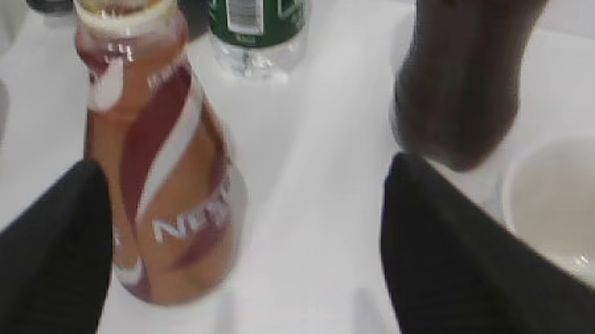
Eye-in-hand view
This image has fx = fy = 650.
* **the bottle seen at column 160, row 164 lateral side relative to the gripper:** left
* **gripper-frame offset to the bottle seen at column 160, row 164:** 0.027 m to the left; 0.038 m down; 0.076 m forward
